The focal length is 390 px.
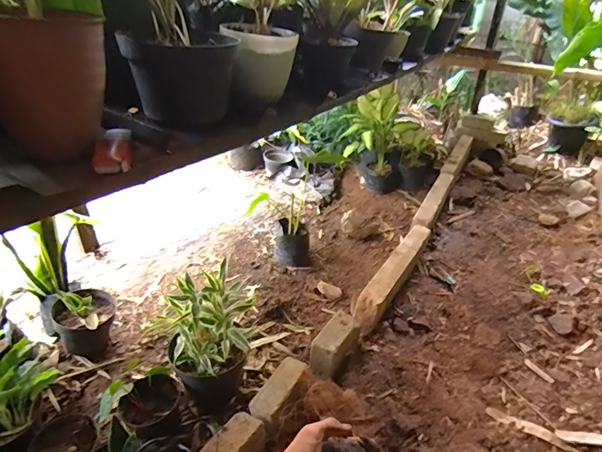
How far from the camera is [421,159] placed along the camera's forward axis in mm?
2197

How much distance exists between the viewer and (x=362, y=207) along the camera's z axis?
204.6cm

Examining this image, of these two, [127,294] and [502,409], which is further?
[127,294]

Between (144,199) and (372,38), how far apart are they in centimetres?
124.1

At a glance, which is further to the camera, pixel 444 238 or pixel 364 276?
pixel 444 238

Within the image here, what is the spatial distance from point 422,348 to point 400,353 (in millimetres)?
81

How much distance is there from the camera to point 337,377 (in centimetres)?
110.4

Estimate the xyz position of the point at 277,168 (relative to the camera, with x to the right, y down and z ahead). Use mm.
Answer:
(-136, -328, 2205)

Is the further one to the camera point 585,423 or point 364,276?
point 364,276

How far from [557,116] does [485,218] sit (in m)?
1.069

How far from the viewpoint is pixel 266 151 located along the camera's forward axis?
2238mm

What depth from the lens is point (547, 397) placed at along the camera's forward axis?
1115mm

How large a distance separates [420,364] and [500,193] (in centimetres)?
128.5

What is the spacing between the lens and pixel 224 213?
6.892ft

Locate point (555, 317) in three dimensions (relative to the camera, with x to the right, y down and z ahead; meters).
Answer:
(0.896, 0.321, 1.367)

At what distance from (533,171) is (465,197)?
1.712ft

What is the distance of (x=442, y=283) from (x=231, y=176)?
1.295m

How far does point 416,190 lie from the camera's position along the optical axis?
223.0cm

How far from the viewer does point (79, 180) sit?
0.533 metres

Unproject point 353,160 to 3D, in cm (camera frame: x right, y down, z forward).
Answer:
(32.7, -40.9, 241.3)

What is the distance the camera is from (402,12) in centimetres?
137.1

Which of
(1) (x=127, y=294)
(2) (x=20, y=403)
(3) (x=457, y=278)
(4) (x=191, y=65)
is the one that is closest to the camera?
(4) (x=191, y=65)

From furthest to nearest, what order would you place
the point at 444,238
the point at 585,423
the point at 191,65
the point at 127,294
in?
1. the point at 444,238
2. the point at 127,294
3. the point at 585,423
4. the point at 191,65
